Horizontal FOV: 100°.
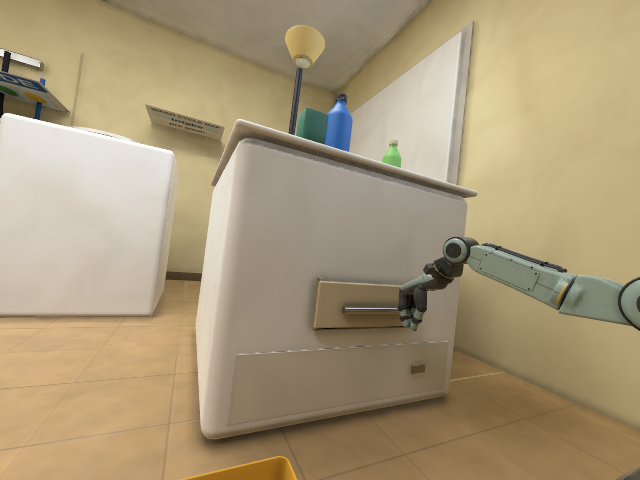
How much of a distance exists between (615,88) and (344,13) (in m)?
2.27

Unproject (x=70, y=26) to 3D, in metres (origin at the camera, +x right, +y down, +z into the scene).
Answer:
(-2.433, -2.082, 2.623)

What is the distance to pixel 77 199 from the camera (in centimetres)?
148.6

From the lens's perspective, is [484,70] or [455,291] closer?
[455,291]

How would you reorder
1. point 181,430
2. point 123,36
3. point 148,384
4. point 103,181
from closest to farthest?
point 181,430 < point 148,384 < point 103,181 < point 123,36

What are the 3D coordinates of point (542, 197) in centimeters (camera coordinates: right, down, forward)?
(115.5, -22.1, 139.6)

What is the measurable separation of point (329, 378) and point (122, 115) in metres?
3.37

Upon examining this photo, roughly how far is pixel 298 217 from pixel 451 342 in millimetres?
819

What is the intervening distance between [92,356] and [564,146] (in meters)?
2.35

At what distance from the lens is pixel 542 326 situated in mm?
1330

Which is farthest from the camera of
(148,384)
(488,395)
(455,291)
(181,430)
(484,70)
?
(484,70)

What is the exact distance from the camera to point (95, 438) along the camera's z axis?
0.68 meters

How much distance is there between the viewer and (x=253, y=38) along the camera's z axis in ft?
9.82

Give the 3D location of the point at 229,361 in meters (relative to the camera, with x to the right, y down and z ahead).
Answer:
(-0.240, 0.322, 0.713)

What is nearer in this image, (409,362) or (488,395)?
(409,362)

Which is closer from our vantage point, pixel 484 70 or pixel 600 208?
pixel 600 208

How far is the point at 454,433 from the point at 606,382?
784 mm

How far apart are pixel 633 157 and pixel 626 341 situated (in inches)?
29.72

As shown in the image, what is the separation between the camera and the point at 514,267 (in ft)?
1.90

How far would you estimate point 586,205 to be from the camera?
123.6cm

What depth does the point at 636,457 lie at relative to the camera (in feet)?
2.83

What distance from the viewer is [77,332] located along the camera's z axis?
1316 millimetres

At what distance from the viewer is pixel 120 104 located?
2.81 metres
